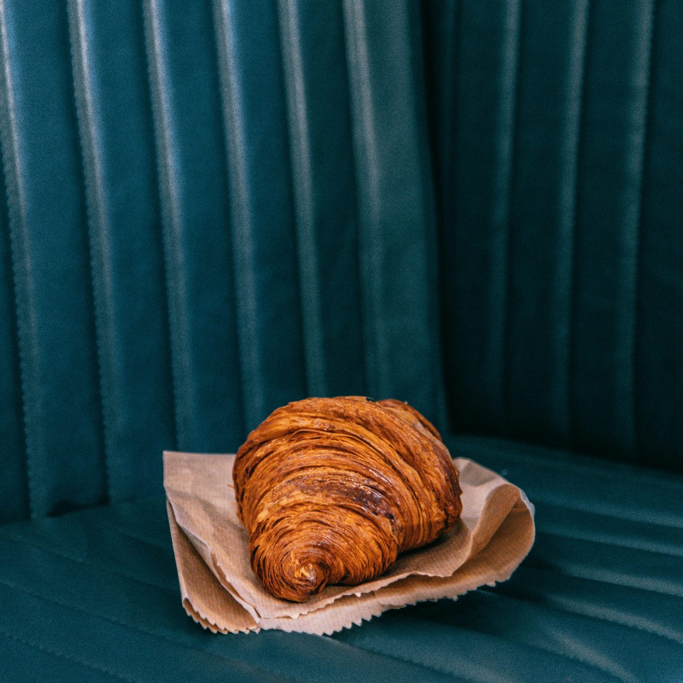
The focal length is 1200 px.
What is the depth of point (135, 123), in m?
0.788
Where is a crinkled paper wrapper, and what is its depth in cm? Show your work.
Position in the image: (336, 605)
Endpoints: (175, 553), (530, 548)
Size in pixels = √((530 − 175)² + (553 − 548)²) = 355 px
True size ≈ 18.5 cm
Depth = focal length × true size / size in pixels = 1200 × 18.5 / 355 = 62.5 cm
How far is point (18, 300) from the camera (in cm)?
75.7
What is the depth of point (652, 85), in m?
0.782
